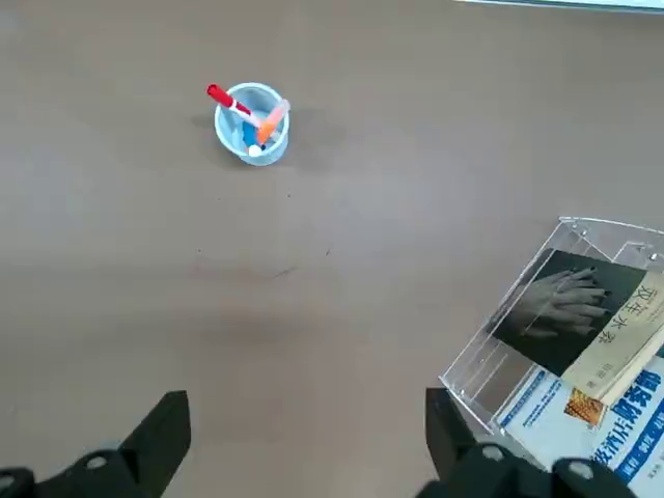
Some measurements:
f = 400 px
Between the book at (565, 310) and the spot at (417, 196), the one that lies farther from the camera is the spot at (417, 196).
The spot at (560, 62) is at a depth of 60.4 centimetres.
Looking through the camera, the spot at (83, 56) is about 56.9 centimetres away.
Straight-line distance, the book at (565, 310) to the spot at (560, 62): 37.5 centimetres.
